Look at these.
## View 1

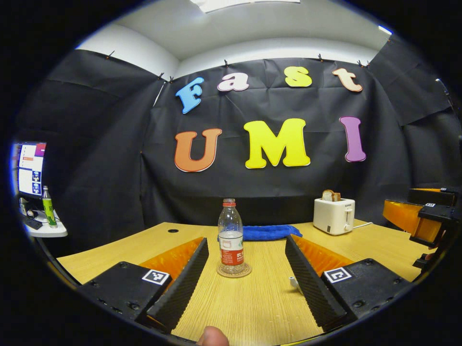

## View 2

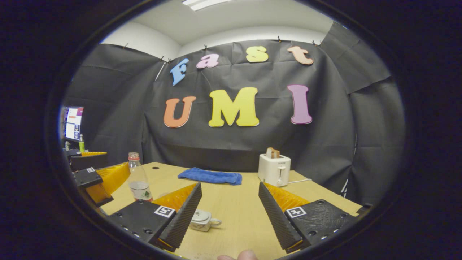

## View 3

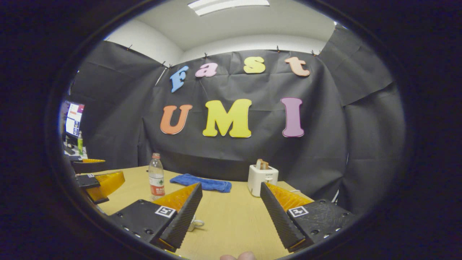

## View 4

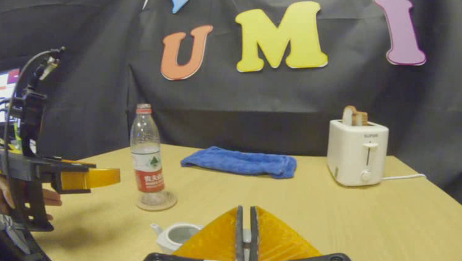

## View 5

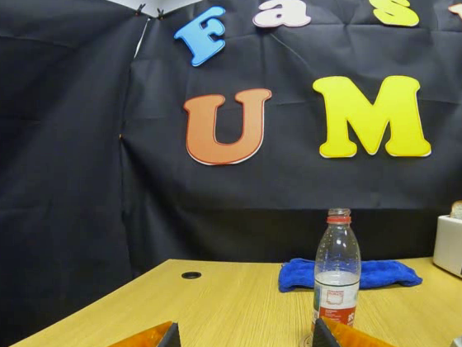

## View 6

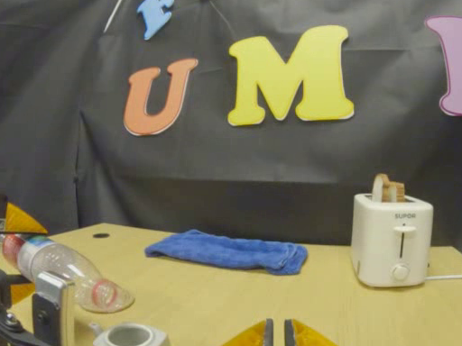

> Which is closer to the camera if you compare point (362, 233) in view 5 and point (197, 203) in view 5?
Point (362, 233) in view 5.
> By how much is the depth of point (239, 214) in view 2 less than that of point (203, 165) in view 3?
48.0 centimeters.
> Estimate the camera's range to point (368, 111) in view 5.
About 71.5 centimeters.
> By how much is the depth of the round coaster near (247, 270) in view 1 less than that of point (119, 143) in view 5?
59.5 centimeters.
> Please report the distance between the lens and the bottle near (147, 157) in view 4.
About 34.6 centimeters.
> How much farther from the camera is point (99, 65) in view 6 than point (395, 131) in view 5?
48.6 centimeters.
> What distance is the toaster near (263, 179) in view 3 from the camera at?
About 47.5 centimeters.
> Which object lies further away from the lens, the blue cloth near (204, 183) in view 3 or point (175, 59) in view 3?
Point (175, 59) in view 3.
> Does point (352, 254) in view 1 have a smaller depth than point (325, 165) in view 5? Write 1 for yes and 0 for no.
1
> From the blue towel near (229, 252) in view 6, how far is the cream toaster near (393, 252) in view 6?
About 34.6 centimeters.
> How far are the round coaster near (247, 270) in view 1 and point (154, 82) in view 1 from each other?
About 150.2 centimeters.
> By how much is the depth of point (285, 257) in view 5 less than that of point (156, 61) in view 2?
22.7 centimeters.
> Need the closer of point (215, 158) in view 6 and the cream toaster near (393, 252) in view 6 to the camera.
The cream toaster near (393, 252) in view 6.
